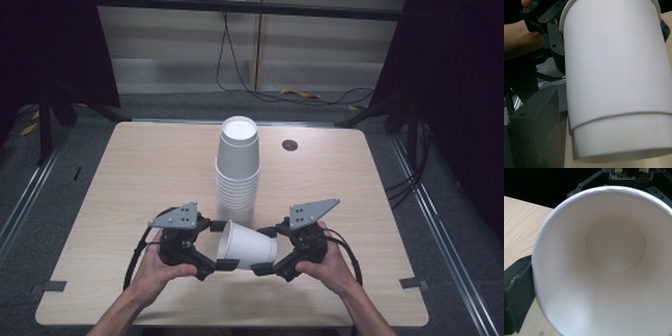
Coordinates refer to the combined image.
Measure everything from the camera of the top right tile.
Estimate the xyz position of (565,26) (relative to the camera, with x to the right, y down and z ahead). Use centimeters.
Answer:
(-1.5, -4.0, 10.7)

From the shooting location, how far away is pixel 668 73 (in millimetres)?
78

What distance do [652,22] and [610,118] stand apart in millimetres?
63

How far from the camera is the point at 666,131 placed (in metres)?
0.063

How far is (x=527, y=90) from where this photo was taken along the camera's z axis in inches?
18.28

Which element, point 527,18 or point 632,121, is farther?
point 527,18

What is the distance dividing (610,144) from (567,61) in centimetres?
5.5

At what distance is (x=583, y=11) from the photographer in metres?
0.092

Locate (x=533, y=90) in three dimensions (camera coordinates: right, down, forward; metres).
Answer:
(-0.159, 0.018, 0.469)

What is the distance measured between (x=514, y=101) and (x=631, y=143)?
1.451m

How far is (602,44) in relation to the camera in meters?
0.079

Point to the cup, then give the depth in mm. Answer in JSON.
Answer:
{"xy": [619, 70], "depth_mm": 73}

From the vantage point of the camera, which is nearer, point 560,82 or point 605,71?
point 605,71

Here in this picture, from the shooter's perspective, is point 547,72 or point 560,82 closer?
point 560,82

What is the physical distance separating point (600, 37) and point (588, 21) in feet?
0.046

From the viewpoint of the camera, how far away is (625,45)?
7.7cm

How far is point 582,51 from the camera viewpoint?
0.277 feet

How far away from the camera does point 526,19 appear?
142 mm
